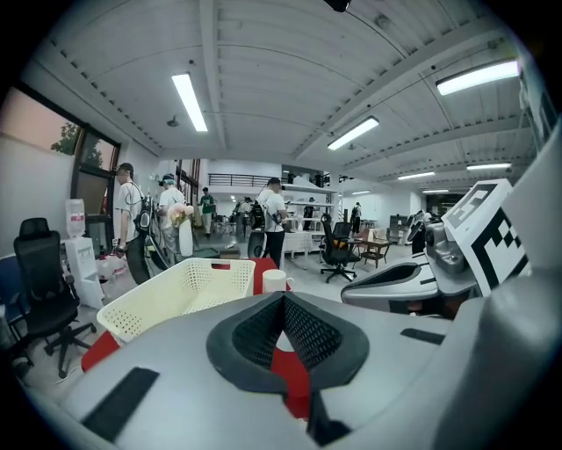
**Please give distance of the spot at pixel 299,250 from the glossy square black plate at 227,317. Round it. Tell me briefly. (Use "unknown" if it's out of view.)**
unknown

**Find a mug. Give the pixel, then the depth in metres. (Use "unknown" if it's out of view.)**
276,282, 0.4 metres

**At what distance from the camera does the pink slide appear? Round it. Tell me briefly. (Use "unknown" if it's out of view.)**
unknown

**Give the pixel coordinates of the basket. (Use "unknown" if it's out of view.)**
176,294

